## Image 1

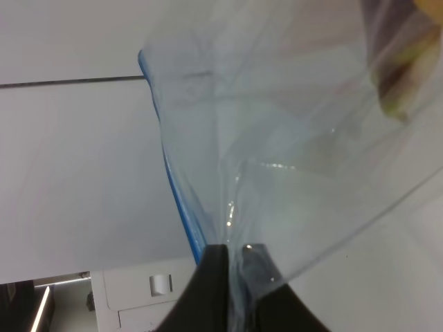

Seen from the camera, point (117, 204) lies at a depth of 0.828 metres.
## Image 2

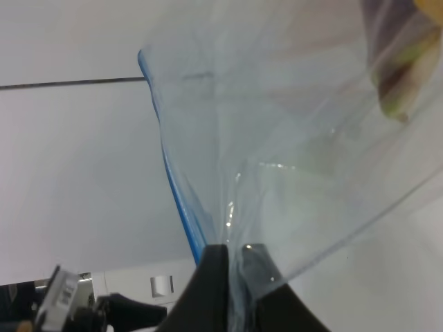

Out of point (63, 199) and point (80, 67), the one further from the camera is point (63, 199).
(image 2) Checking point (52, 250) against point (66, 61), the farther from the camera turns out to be point (52, 250).
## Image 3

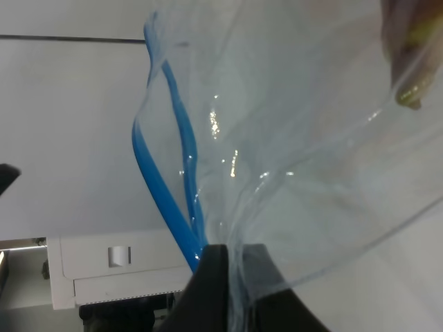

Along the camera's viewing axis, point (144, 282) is 1.294 metres out.
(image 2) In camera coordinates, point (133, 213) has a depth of 0.857 metres.
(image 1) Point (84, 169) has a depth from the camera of 0.776 metres.
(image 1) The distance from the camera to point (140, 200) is 0.830 metres.
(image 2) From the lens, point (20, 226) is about 0.813 metres away.
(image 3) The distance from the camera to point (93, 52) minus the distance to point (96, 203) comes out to -0.173 metres.
